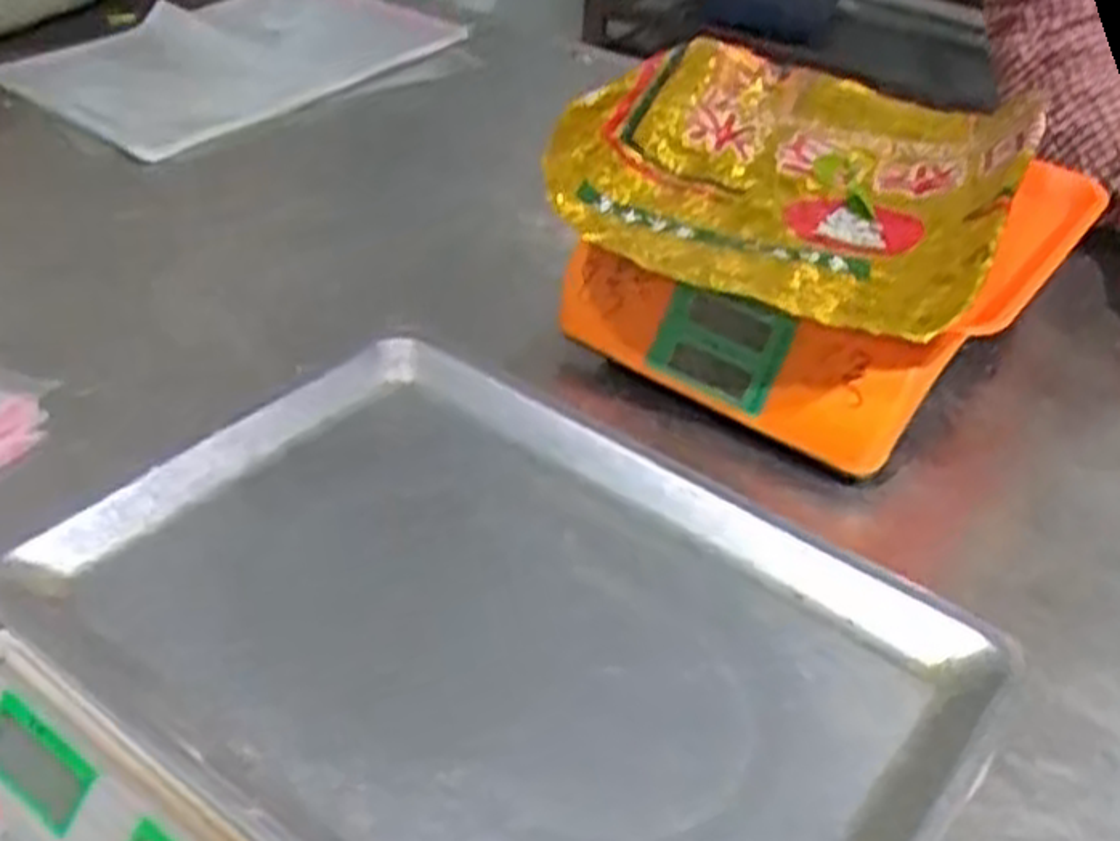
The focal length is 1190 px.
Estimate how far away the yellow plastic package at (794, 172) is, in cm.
72.8
